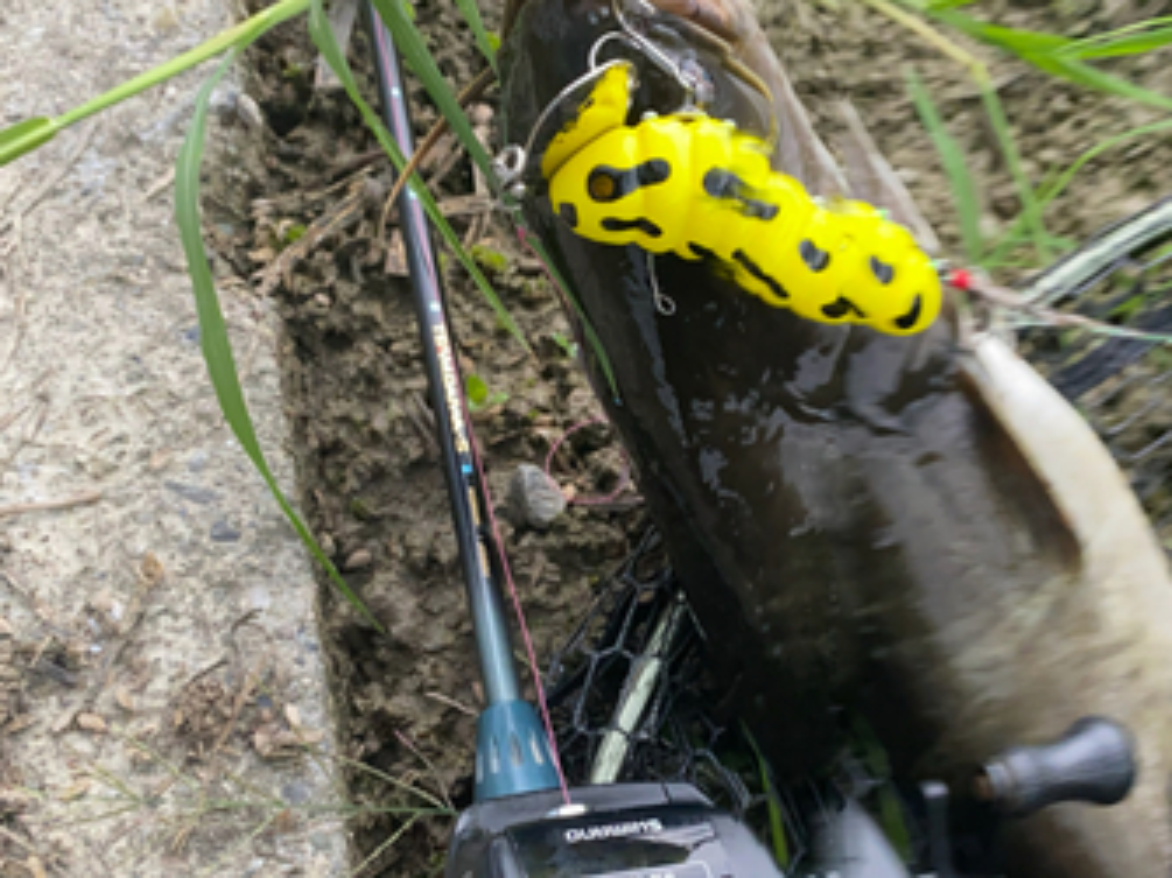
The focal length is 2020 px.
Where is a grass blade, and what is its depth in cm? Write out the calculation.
Location: (218, 330)
Edge pixels: (197, 99), (372, 624)
Size in pixels = √((372 - 197)² + (624 - 99)²) = 553 px
Actual size ≈ 9.5 cm
Depth = focal length · actual size / size in pixels = 2020 · 9.5 / 553 = 34.7 cm
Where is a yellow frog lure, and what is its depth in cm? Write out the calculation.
Location: (732, 215)
Edge pixels: (558, 134), (939, 309)
Size in pixels = √((939 - 558)² + (309 - 134)²) = 419 px
Actual size ≈ 6.7 cm
Depth = focal length · actual size / size in pixels = 2020 · 6.7 / 419 = 32.3 cm
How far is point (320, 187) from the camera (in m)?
0.440
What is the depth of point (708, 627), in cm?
35.6
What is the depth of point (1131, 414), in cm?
40.1
